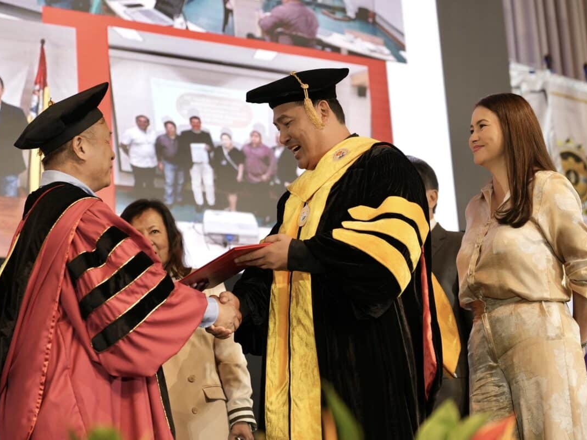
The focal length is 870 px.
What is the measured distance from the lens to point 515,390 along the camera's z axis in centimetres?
305

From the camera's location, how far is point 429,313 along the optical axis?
284cm

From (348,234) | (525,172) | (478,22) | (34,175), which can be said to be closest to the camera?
(348,234)

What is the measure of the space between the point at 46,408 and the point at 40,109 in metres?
1.95

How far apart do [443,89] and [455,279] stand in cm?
201

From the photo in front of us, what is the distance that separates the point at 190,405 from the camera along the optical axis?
11.5 feet

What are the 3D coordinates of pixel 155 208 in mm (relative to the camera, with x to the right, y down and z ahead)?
(-610, -52, 3859)

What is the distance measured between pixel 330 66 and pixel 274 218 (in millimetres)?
1010

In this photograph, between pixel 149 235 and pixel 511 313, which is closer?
pixel 511 313

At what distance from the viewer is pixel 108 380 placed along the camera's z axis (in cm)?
263

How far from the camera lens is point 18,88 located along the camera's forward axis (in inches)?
160

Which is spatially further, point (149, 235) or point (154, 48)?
point (154, 48)

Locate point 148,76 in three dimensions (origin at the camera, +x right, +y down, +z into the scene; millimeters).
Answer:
(-746, -739, 4470)

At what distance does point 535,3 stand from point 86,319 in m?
5.22

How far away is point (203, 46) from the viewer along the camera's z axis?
15.4 feet

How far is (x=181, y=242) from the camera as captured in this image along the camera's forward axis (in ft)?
12.4

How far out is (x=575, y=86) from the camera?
22.0ft

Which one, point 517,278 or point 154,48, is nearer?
point 517,278

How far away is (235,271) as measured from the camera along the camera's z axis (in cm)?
304

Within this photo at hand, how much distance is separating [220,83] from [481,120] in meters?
1.75

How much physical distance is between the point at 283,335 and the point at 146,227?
1.16 metres

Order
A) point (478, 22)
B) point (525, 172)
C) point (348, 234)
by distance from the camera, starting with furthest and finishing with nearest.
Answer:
point (478, 22), point (525, 172), point (348, 234)

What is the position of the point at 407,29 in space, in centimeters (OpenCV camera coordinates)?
(71, -119, 545)
